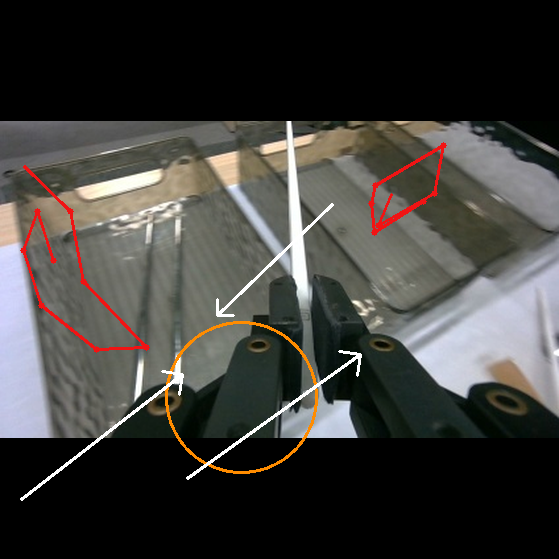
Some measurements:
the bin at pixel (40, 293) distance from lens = 0.185 m
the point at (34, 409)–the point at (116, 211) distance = 0.200 m
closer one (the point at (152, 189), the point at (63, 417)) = the point at (63, 417)
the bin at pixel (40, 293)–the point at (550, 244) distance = 0.535 m
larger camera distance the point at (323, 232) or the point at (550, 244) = the point at (550, 244)
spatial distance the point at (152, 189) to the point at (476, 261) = 0.348 m
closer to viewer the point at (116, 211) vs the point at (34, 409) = the point at (34, 409)
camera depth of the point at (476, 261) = 0.282 m
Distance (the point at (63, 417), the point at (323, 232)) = 0.204 m
